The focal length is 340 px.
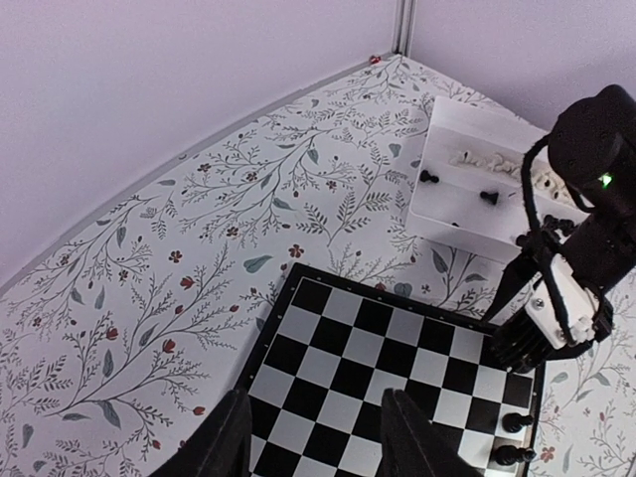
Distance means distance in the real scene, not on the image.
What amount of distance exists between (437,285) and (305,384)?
17.3 centimetres

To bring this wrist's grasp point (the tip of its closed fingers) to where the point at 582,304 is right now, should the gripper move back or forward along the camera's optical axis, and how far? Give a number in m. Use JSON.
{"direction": "forward", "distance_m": 0.076}

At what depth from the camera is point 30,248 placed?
1.233 feet

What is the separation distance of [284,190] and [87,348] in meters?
0.31

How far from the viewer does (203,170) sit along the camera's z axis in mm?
452

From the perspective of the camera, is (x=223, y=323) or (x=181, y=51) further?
(x=181, y=51)

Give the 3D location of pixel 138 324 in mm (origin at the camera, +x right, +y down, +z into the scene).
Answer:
(-191, 98, 324)

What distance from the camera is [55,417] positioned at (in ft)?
0.84

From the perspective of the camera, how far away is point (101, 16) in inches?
11.13

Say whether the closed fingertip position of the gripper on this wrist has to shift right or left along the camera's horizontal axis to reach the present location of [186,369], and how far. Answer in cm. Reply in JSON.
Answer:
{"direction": "left", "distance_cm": 12.6}

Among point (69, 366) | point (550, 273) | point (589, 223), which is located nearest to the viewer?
point (550, 273)

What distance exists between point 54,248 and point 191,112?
0.946 ft

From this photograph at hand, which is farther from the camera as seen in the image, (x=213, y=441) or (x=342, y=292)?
(x=342, y=292)

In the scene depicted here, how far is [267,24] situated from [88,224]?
397mm

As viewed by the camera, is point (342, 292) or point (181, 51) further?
point (181, 51)

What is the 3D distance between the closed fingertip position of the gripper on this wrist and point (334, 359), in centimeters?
20.4

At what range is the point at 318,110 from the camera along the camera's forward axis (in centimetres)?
52.5

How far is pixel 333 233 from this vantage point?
0.39 m

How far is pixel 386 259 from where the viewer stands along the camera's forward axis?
0.36 m

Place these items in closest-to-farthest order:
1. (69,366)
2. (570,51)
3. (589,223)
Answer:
(589,223)
(69,366)
(570,51)

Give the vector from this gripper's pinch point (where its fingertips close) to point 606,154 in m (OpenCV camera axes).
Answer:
(0.157, -0.095, 0.039)

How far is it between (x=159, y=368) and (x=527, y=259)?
0.35 meters

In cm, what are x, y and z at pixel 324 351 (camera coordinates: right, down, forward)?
(0.8, 10.5, 29.3)

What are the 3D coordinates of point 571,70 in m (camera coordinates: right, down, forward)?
(0.452, -0.289, 0.430)

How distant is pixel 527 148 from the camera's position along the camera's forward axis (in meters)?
0.47

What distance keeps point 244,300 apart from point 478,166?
1.193ft

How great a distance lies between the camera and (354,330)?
304 mm
